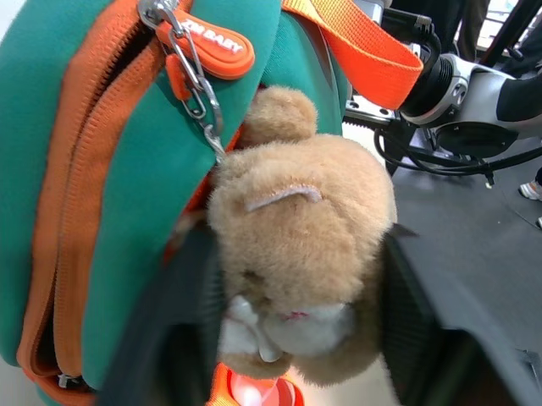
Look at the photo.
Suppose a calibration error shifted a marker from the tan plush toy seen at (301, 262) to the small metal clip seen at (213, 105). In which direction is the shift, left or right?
left
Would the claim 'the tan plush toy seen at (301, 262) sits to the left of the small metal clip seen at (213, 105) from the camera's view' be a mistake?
yes
